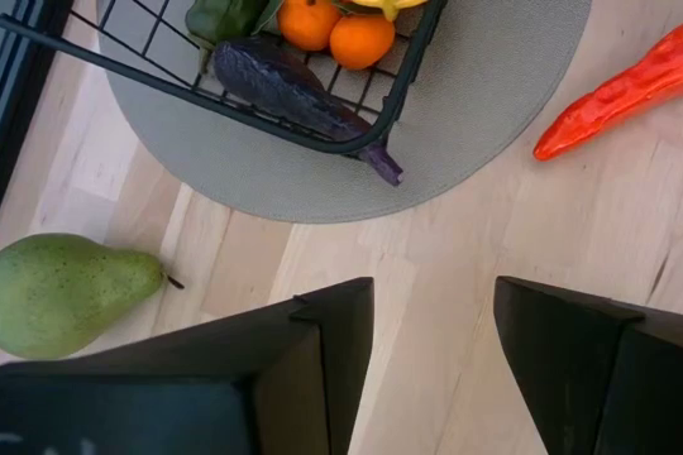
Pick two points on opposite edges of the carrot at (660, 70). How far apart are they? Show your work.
Real span ≈ 3.5 cm
Endpoints: (649, 49), (675, 97)
Span in pixels = sqrt((675 - 649)^2 + (97 - 49)^2) = 55 px
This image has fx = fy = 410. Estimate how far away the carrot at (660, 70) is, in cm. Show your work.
Depth = focal length * real span / span in pixels = 410 * 3.5 / 55 = 26.1 cm
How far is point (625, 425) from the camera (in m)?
0.055
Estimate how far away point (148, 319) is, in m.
0.316
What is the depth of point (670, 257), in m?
0.275
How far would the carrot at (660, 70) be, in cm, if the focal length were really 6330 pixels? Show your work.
Depth = focal length * real span / span in pixels = 6330 * 3.5 / 55 = 402.8 cm
